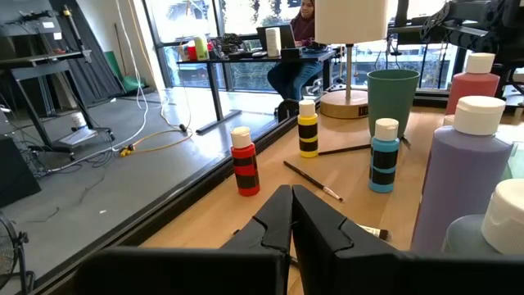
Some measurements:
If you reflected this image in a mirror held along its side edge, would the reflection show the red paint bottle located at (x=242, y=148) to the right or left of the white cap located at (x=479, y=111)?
Right.
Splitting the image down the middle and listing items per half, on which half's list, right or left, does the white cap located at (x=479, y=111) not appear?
Left.
